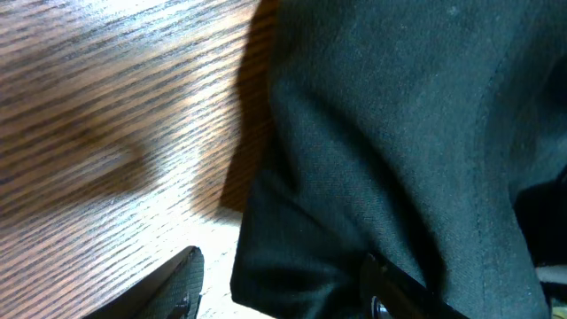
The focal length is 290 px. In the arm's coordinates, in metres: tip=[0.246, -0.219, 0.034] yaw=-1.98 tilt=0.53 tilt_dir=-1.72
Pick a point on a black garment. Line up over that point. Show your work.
Black garment: at (420, 120)
Going straight down, the gripper lands at: (260, 236)
Gap right in the image ≈ 0.052 m
Gap up in the image ≈ 0.043 m
Image right, in the arm's axes = (cos(yaw), sin(yaw)) = (cos(-1.98), sin(-1.98)) = (-0.398, -0.917)
Image up, in the arm's axes = (-sin(yaw), cos(yaw)) = (0.917, -0.398)
Move = gap right × image right + gap up × image up = 0.052 × (-0.398, -0.917) + 0.043 × (0.917, -0.398) = (0.019, -0.065) m
New position = tip + move = (0.246, -0.219) + (0.019, -0.065) = (0.265, -0.284) m
Length of the move = √(0.019² + (-0.065)²) = 0.068 m
Lined up to begin with (within 0.02 m)? 0.068 ≥ 0.02, so no
